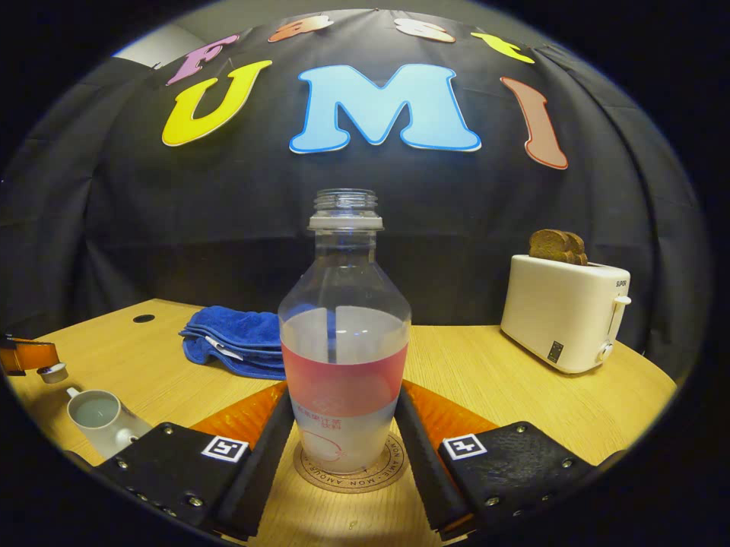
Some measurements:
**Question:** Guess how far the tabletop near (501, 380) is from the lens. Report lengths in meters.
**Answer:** 0.239 m

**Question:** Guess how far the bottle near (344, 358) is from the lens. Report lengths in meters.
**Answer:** 0.078 m

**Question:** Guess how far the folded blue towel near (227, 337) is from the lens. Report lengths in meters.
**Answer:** 0.271 m

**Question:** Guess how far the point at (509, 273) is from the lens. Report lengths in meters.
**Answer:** 0.402 m

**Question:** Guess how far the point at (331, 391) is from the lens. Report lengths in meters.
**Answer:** 0.080 m

